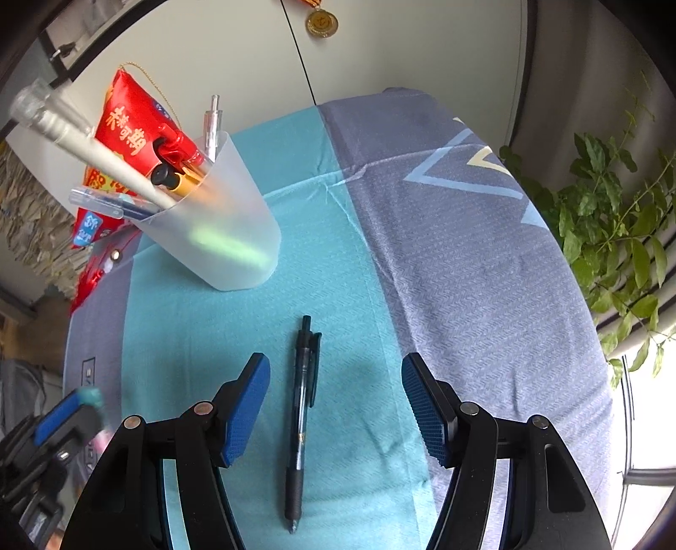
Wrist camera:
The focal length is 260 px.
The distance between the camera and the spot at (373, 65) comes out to 0.39 m.
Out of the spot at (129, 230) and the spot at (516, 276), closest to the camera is the spot at (516, 276).
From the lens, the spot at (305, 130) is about 0.27 m away.
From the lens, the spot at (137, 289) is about 0.22 m away.
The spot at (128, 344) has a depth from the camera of 0.19 m.
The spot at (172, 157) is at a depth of 0.09 m.
